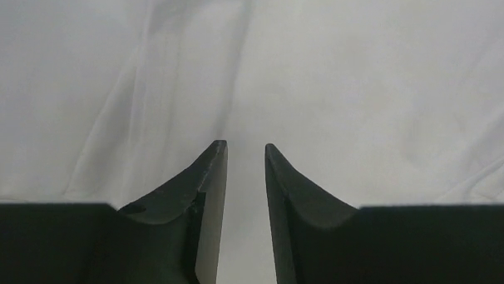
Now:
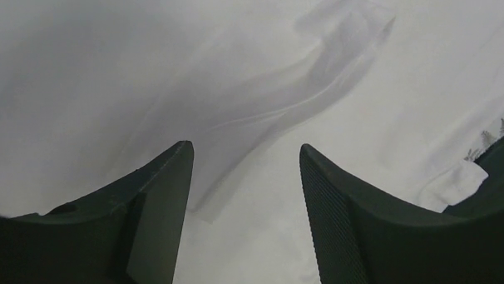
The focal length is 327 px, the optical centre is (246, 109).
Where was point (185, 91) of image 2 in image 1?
[174, 85]
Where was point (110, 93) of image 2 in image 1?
[105, 91]
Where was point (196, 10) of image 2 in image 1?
[173, 6]
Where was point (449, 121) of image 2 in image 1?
[485, 107]
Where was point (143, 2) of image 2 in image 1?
[123, 4]
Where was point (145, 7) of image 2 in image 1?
[126, 9]
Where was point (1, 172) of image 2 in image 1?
[20, 168]
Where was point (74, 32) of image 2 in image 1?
[67, 36]
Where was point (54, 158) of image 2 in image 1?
[63, 155]
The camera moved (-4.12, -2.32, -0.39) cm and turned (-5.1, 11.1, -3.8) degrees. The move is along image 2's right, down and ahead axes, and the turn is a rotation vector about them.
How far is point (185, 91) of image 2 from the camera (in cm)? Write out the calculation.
Same point in image 1: (174, 85)
Lens distortion: small
Corrected for the turn = (174, 85) rotated by (5.1, -11.1, 3.8) degrees = (105, 46)
Parallax in x = 105 - 185 = -80 px
Pixels from centre = 105 - 246 = -141 px
Depth = (focal length * move right - pixels from centre * move ahead) / parallax = (327 * (-4.12) - (-141) * (-0.39)) / (-80) = (-1347.24 - 54.99) / (-80) = -1402.23 / (-80) = 17.5 cm
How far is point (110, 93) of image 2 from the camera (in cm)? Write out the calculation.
Same point in image 1: (105, 91)
Lens distortion: small
Corrected for the turn = (105, 91) rotated by (5.1, -11.1, 3.8) degrees = (23, 45)
Parallax in x = 23 - 110 = -87 px
Pixels from centre = 23 - 246 = -223 px
Depth = (focal length * move right - pixels from centre * move ahead) / parallax = (327 * (-4.12) - (-223) * (-0.39)) / (-87) = (-1347.24 - 86.97) / (-87) = -1434.21 / (-87) = 16.5 cm
